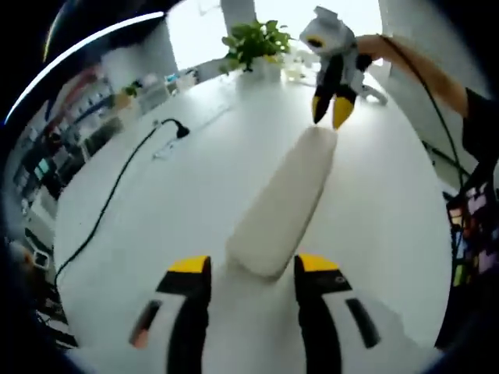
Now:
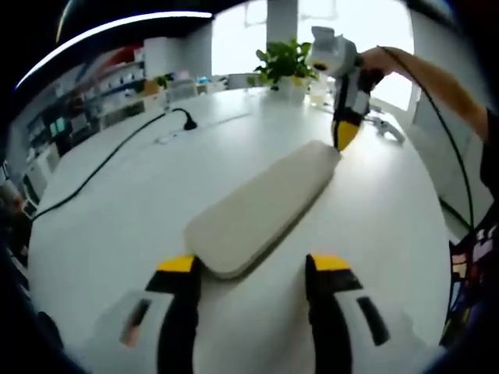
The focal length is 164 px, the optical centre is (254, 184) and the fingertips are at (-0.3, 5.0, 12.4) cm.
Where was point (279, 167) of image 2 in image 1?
[288, 163]
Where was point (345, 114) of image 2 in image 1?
[339, 93]
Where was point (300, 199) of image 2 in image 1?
[314, 188]
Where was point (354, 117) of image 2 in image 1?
[349, 95]
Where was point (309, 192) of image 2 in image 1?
[321, 179]
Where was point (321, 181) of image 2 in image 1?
[325, 163]
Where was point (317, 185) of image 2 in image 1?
[325, 169]
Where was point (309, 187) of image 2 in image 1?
[319, 175]
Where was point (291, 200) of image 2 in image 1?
[308, 189]
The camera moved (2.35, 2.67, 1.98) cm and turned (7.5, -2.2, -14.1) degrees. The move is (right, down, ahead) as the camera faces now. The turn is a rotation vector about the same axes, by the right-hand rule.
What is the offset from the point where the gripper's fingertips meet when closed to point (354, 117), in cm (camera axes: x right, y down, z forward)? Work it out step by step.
Match in image 1: (349, 95)
Lens distortion: noticeable, but triangulation still works here
Corrected for the turn = (349, 95) rotated by (-7.5, 2.2, 14.1) degrees = (368, 144)
Parallax in y = 144 − 117 = 27 px
Pixels from centre = 144 − 184 = -40 px
Depth = (focal length × move down − pixels from centre × move ahead) / parallax = (164 × 2.67 − (-40) × 1.98) / 27 = (437.88 − (-79.2)) / 27 = 517.08 / 27 = 19.2 cm
Right of the camera ≈ 14.6 cm
Down from the camera ≈ -10.0 cm
Offset = (right, down, depth) − fingertips = (14.6, -10.0, 19.2) − (-0.3, 5.0, 12.4) = (14.9, -15.0, 6.8) cm
Is that point where the fingertips would close? no
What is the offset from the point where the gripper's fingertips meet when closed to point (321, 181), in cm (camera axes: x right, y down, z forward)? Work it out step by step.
Match in image 1: (325, 163)
Lens distortion: small
Corrected for the turn = (325, 163) rotated by (-7.5, 2.2, 14.1) degrees = (333, 203)
Parallax in y = 203 − 181 = 22 px
Pixels from centre = 203 − 184 = 19 px
Depth = (focal length × move down − pixels from centre × move ahead) / parallax = (164 × 2.67 − 19 × 1.98) / 22 = (437.88 − 37.62) / 22 = 400.26 / 22 = 18.2 cm
Right of the camera ≈ 7.9 cm
Down from the camera ≈ -0.5 cm
Offset = (right, down, depth) − fingertips = (7.9, -0.5, 18.2) − (-0.3, 5.0, 12.4) = (8.2, -5.5, 5.8) cm
Is that point where the fingertips would close? no
